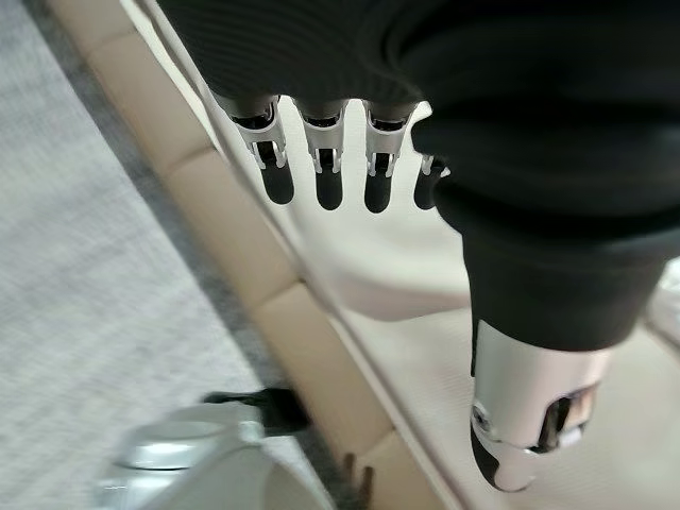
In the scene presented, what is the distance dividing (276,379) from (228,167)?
0.37 m

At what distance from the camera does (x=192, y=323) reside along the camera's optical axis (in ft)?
2.00

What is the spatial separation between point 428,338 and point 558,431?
0.25m

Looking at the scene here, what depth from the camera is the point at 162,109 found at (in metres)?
0.46

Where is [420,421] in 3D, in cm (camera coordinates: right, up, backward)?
(8.2, -15.9, -36.4)

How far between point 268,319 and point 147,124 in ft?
1.03

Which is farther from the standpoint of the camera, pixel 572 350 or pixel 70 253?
pixel 70 253

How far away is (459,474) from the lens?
351 mm

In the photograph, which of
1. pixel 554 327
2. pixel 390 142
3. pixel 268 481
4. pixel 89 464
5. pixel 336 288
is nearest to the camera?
pixel 554 327

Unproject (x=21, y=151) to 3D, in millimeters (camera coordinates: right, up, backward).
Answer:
(-609, 235, -632)

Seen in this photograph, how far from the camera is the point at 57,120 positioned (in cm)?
66.3

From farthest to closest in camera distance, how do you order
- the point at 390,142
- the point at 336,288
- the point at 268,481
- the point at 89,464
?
the point at 89,464, the point at 336,288, the point at 268,481, the point at 390,142

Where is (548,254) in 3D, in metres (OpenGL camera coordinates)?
(0.033, 0.003, -0.055)

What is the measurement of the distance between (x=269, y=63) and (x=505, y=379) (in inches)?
3.52

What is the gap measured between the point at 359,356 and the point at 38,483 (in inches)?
20.46

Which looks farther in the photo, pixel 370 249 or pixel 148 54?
pixel 148 54

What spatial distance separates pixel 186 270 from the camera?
63.5cm

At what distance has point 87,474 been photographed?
1.667 ft

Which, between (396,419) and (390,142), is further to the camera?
(396,419)

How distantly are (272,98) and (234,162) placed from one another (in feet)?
1.11

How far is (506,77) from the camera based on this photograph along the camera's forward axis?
0.159 feet

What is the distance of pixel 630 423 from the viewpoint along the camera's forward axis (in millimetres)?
259

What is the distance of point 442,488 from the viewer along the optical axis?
378 millimetres
